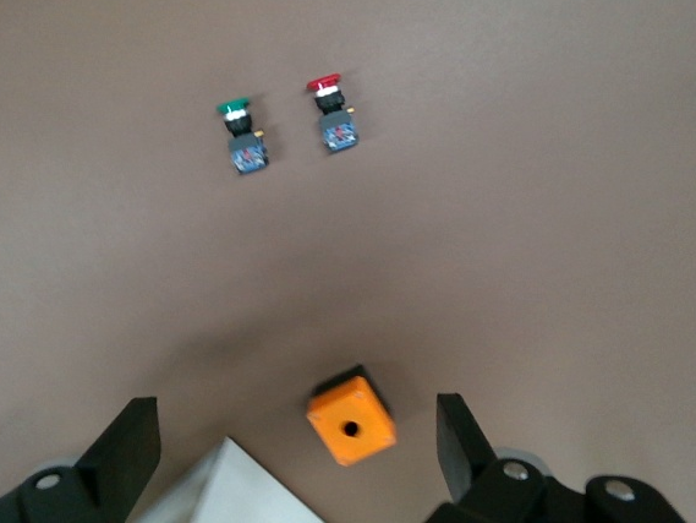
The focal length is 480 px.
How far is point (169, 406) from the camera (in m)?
0.643
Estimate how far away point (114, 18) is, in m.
0.529
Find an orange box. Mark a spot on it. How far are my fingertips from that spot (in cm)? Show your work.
Where the fingertips would meet: at (298, 403), depth ≈ 16.4 cm
Orange box: at (349, 415), depth ≈ 55.1 cm
Ahead = object depth − fingertip depth = 55.1 − 16.4 = 38.7 cm
Right of the fingertips ≈ 3.4 cm
Down from the fingertips ≈ 15.6 cm
Total distance = √(ahead² + right² + down²) = √(38.7² + 3.4² + 15.6²) = 41.9 cm
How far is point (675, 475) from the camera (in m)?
0.593
